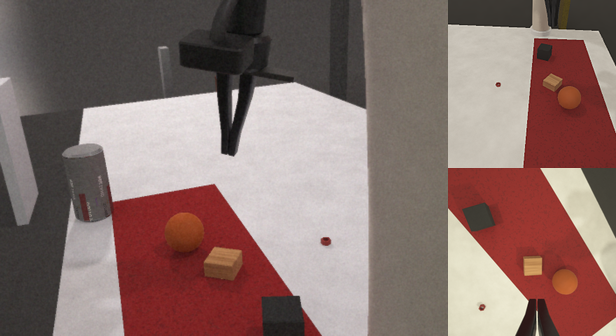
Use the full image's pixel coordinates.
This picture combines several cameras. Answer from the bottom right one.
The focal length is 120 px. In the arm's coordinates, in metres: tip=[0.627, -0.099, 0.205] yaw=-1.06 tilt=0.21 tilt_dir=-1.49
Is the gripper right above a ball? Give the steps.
Ball: at (564, 281)
Where the gripper would land: (522, 261)
Gap right in the image: about 0.083 m
Gap up in the image: about -0.034 m
Image right, in the arm's axes = (cos(yaw), sin(yaw)) = (cos(-1.06), sin(-1.06)) = (0.489, -0.872)
Image up, in the arm's axes = (-sin(yaw), cos(yaw)) = (0.872, 0.489)
Move = gap right * image right + gap up * image up = 0.083 * (0.489, -0.872) + (-0.034) * (0.872, 0.489) = (0.011, -0.089) m
New position = tip + move = (0.627, -0.099) + (0.011, -0.089) = (0.638, -0.188) m
Distance to move = sqrt(0.011^2 + (-0.089)^2) = 0.090 m
Lined up (within 0.02 m)? 0.090 >= 0.02, so no
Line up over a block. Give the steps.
Block: at (532, 265)
Where the gripper would land: (522, 261)
Gap right in the image: about 0.020 m
Gap up in the image: about -0.003 m
Image right, in the arm's axes = (cos(yaw), sin(yaw)) = (cos(-1.06), sin(-1.06)) = (0.489, -0.872)
Image up, in the arm's axes = (-sin(yaw), cos(yaw)) = (0.872, 0.489)
Move = gap right * image right + gap up * image up = 0.020 * (0.489, -0.872) + (-0.003) * (0.872, 0.489) = (0.007, -0.019) m
New position = tip + move = (0.627, -0.099) + (0.007, -0.019) = (0.634, -0.118) m
Distance to move = sqrt(0.007^2 + (-0.019)^2) = 0.02025 m
Lined up to begin with (within 0.02 m)? 0.02025 >= 0.02, so no
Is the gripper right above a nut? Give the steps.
Nut: at (482, 309)
Where the gripper would land: (522, 261)
Gap right in the image: about -0.100 m
Gap up in the image: about -0.108 m
Image right, in the arm's axes = (cos(yaw), sin(yaw)) = (cos(-1.06), sin(-1.06)) = (0.489, -0.872)
Image up, in the arm's axes = (-sin(yaw), cos(yaw)) = (0.872, 0.489)
Move = gap right * image right + gap up * image up = -0.100 * (0.489, -0.872) + (-0.108) * (0.872, 0.489) = (-0.143, 0.034) m
New position = tip + move = (0.627, -0.099) + (-0.143, 0.034) = (0.484, -0.065) m
Distance to move = sqrt((-0.143)^2 + 0.034^2) = 0.147 m
Lined up (within 0.02 m)? 0.147 >= 0.02, so no
